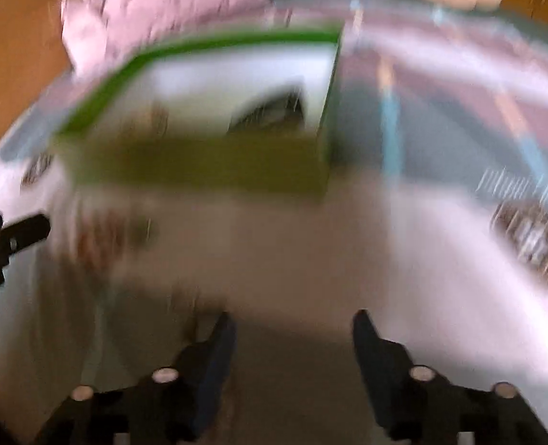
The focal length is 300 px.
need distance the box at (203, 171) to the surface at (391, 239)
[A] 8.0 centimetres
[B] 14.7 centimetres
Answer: B
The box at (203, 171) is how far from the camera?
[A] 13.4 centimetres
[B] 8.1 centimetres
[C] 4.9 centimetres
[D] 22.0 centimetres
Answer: D
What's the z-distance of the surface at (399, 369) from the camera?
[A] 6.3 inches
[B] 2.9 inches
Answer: B
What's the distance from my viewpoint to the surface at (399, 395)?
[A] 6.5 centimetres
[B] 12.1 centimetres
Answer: A
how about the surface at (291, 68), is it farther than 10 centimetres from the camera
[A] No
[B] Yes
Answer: B
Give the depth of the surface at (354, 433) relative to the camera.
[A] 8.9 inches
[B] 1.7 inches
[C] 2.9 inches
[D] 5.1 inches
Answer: D
